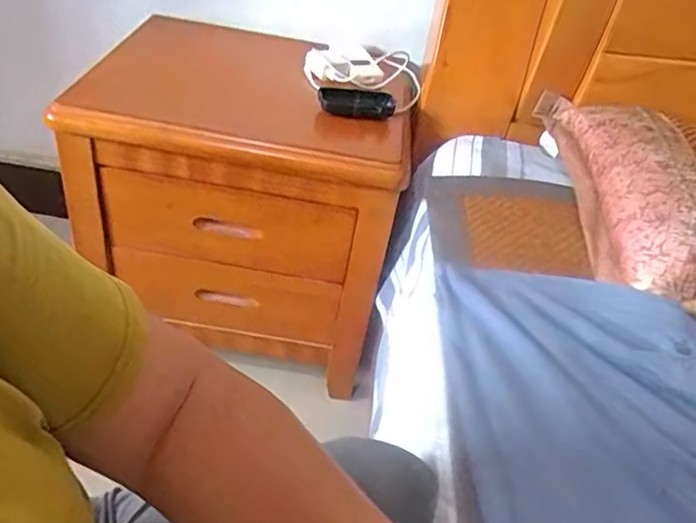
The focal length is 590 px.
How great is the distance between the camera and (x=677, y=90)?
0.816 metres

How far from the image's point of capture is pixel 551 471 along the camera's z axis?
46.3 centimetres

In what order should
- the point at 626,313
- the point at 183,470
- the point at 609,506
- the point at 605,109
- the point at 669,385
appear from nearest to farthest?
the point at 183,470 → the point at 609,506 → the point at 669,385 → the point at 626,313 → the point at 605,109

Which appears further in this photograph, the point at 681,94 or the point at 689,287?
the point at 681,94

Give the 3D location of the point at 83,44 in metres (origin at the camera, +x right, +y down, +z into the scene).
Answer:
(-0.511, -0.419, 1.141)

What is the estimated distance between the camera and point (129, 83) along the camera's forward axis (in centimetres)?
113.7

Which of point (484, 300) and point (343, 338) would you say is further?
point (343, 338)

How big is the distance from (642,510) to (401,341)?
460 millimetres

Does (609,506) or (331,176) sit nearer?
(609,506)

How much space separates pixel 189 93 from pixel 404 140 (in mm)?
477

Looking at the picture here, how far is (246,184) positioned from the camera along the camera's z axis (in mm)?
826

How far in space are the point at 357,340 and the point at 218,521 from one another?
720 millimetres

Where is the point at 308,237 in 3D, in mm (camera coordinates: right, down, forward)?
(-59, -36, 885)

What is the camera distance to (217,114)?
1.139 metres

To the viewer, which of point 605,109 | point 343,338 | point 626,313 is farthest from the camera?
point 343,338

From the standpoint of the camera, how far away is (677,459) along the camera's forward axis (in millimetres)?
467

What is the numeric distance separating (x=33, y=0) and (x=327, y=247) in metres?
0.818

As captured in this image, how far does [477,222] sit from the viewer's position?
0.723 m

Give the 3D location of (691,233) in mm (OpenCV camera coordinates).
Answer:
(348, -28, 601)

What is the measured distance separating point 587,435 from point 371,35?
0.841 meters

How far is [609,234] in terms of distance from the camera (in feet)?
2.142

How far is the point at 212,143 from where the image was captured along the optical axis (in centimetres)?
79.0

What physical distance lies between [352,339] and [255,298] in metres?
0.188
